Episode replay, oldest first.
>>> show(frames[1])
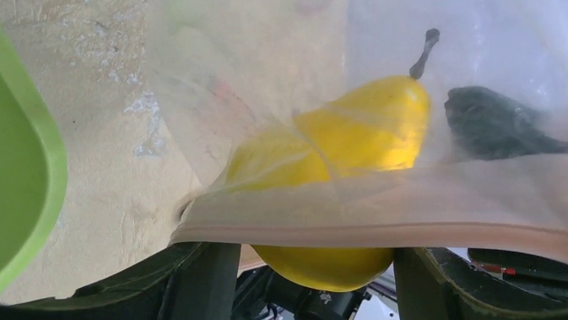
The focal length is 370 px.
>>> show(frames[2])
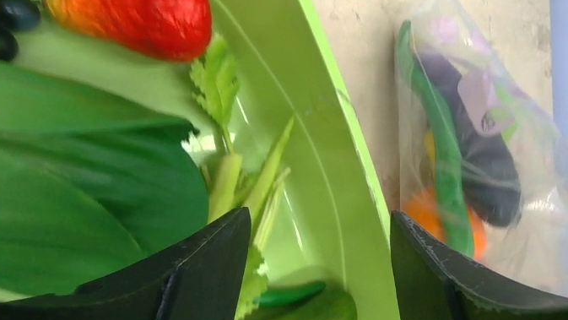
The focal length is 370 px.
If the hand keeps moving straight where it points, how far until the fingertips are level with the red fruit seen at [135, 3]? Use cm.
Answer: About 8.6 cm along the axis.
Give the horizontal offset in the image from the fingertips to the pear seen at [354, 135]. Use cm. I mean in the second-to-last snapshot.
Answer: Probably 1.4 cm right.
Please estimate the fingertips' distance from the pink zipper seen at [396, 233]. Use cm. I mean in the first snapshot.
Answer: Roughly 5.1 cm.
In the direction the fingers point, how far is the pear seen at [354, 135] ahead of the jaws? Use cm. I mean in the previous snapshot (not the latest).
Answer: Estimated 1.3 cm.
